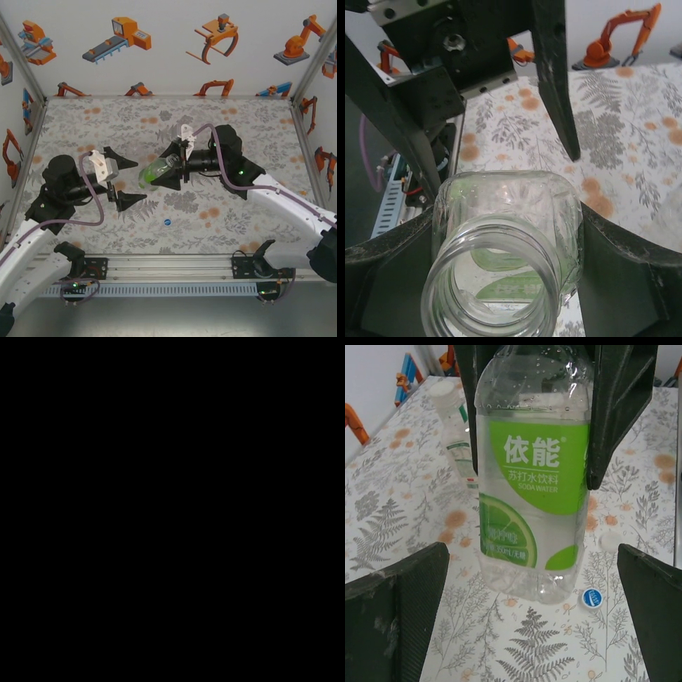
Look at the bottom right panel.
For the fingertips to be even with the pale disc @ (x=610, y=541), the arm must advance seventeen centimetres.
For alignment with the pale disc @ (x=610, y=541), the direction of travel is right.
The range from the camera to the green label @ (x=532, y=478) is thirteen centimetres.
